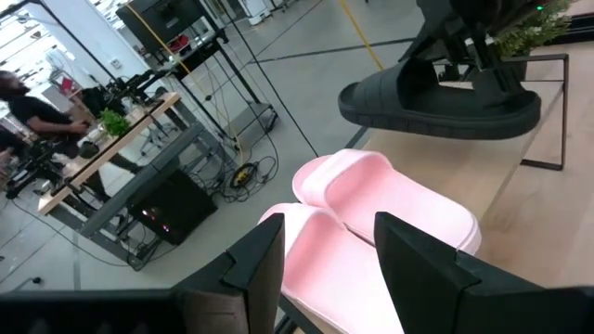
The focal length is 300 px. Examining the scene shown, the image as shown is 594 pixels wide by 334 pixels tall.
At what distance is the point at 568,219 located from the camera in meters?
0.386

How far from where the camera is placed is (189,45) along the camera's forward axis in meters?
2.517

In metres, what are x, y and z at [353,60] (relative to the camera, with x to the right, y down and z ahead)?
(0.561, -1.144, 3.136)

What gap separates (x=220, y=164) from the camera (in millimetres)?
2750

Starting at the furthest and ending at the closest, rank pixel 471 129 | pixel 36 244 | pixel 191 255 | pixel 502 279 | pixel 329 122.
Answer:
pixel 36 244, pixel 329 122, pixel 191 255, pixel 471 129, pixel 502 279

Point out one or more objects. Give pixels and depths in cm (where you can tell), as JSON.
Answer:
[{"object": "slide", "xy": [436, 97], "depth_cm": 33.7}, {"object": "pink slides", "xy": [368, 218]}]

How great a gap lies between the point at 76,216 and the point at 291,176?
1.590 meters

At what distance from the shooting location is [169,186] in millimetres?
2245

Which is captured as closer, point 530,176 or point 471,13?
point 471,13

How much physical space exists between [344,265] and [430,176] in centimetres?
15.4

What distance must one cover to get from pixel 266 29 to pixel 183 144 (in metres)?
4.312

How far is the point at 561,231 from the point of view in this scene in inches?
14.96

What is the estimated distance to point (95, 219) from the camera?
2210 millimetres

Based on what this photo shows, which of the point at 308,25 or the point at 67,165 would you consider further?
the point at 308,25

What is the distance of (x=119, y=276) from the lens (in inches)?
97.78

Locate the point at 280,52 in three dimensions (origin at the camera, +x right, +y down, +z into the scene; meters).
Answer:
(-0.284, -1.785, 4.547)

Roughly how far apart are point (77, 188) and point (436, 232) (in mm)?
2452

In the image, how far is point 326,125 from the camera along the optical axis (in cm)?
253.1
